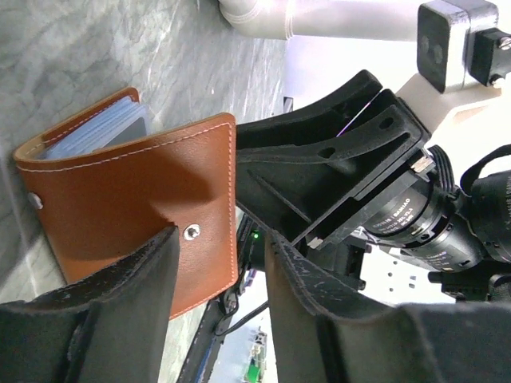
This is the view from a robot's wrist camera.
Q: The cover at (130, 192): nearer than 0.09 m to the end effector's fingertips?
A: Yes.
